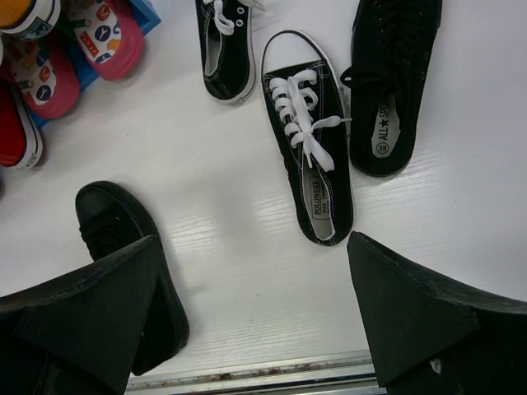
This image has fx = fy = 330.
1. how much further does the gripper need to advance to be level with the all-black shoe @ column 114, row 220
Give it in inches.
6.4 in
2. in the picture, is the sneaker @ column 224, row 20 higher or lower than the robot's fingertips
higher
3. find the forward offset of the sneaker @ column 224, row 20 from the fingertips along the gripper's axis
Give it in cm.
29.8 cm
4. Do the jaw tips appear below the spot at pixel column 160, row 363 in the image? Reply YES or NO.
NO
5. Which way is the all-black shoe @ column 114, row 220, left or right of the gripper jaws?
left
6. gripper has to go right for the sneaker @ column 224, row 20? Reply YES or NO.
NO
